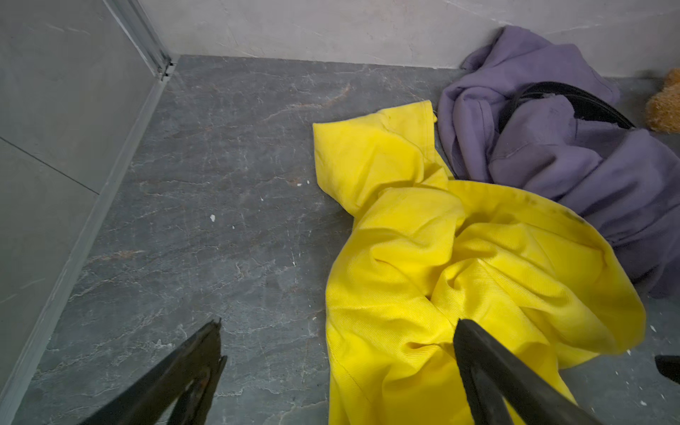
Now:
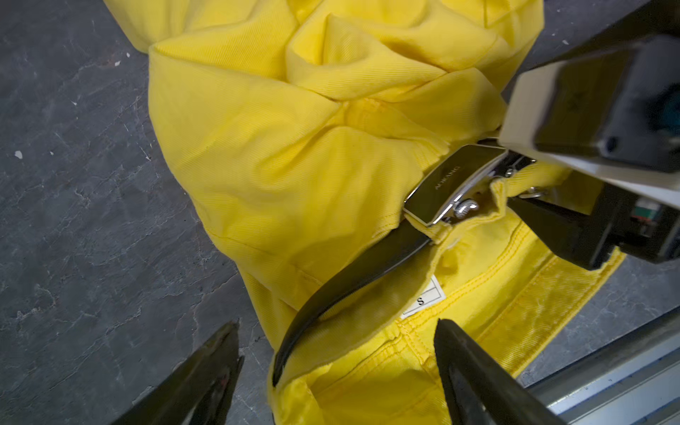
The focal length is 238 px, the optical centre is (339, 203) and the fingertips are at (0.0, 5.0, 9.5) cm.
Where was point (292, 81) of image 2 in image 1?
[436, 304]
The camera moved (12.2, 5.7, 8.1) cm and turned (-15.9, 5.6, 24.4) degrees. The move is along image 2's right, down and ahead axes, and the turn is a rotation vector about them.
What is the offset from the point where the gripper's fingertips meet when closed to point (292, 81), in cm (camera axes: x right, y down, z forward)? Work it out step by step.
In image 1: (436, 304)
Lens distortion: small
Corrected for the turn = (436, 304) rotated by (15.9, -5.6, -24.4) degrees = (423, 193)
Disparity in x = 423 - 292 = 131 px
Pixels from centre = 423 - 339 = 84 px
Depth = (focal length · move right - pixels from centre · move ahead) / disparity = (238 · 12.2 - 84 · 8.1) / 131 = (2903.6 - 680.4) / 131 = 2223.2 / 131 = 17.0 cm
Right of the camera ≈ -3.4 cm
Down from the camera ≈ -8.0 cm
From the fingertips = (right, down, depth) - fingertips = (-3.4, -8.0, 17.0) - (0.0, 5.0, 9.5) = (-3.4, -13.0, 7.5) cm
Would closing now pinch that exact spot? no
